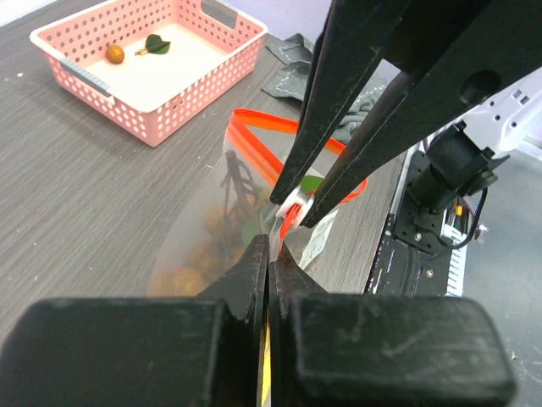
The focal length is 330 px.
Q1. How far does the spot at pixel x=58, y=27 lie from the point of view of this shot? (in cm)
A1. about 45.8 cm

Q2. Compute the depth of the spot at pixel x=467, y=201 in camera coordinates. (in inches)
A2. about 22.0 in

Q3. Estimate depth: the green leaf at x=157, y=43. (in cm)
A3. about 59.0 cm

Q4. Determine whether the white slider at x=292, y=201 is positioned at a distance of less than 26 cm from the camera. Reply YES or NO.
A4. YES

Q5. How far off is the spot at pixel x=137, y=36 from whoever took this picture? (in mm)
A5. about 587 mm

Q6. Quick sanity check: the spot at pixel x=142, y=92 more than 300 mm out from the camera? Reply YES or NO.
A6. YES

